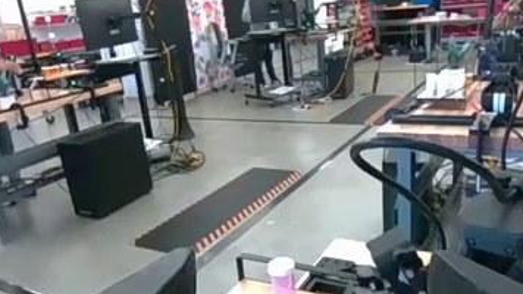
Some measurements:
- What's the distance to the white cap at column 281, row 266 from the camera position? Use meters. Roughly is fine.
= 0.48
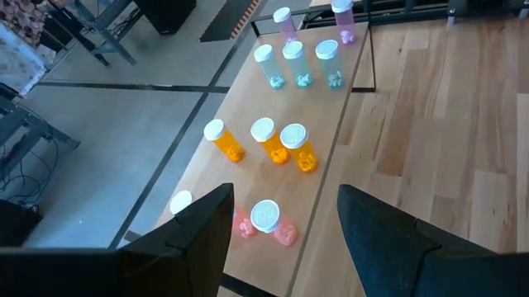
- What's the distance to the pink bottle at column 269, row 223 from the camera position? Use meters. Roughly is fine.
= 0.22
